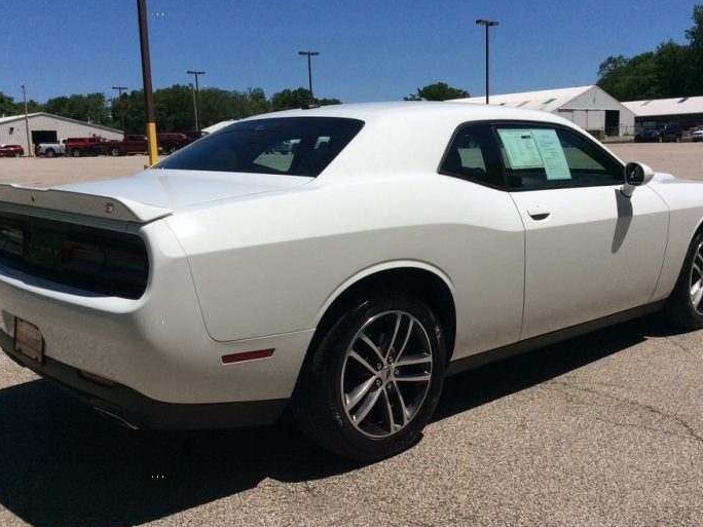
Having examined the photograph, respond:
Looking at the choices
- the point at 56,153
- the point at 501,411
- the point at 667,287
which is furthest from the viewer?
the point at 56,153

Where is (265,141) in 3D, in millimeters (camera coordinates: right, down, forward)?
(-431, -614, 3629)

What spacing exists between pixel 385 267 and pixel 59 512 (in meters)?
1.56

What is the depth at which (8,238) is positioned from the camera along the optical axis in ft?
10.7

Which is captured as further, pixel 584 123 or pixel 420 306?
pixel 584 123

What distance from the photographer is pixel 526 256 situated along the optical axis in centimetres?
349

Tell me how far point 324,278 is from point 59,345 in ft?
3.37

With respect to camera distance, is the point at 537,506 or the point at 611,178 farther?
the point at 611,178

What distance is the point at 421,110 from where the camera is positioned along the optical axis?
351cm

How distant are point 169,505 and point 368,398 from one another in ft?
2.93

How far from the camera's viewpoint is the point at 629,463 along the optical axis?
10.0 feet

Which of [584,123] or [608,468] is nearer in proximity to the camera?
[608,468]

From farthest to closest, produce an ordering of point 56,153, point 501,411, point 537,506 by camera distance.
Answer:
point 56,153 > point 501,411 > point 537,506

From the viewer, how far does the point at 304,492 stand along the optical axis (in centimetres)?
287

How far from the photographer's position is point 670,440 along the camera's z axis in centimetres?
328

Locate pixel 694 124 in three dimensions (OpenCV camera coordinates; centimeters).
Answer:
(3802, -1539, 7970)

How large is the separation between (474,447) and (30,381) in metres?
2.58

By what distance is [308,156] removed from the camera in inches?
129

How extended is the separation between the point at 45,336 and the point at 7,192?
0.81 metres

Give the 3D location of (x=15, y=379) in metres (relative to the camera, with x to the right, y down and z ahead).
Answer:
(-1.95, 0.68, 4.20)

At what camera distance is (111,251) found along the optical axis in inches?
103

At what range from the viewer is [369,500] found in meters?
2.79

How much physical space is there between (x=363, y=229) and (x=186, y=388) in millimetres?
920
